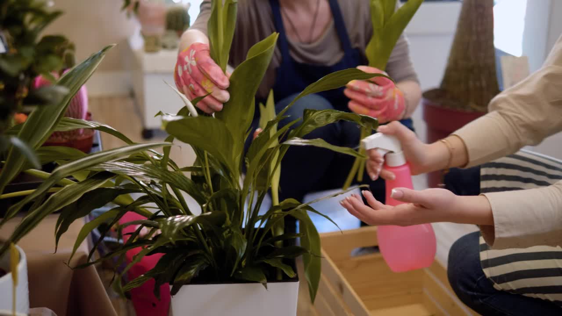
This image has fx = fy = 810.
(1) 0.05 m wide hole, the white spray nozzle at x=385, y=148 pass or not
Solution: yep
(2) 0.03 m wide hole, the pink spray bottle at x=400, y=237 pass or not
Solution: nope
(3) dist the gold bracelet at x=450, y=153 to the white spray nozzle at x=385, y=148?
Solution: 0.2 m
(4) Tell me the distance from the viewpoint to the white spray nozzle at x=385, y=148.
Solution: 1.2 m
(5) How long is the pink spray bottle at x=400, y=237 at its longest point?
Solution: 0.2 m
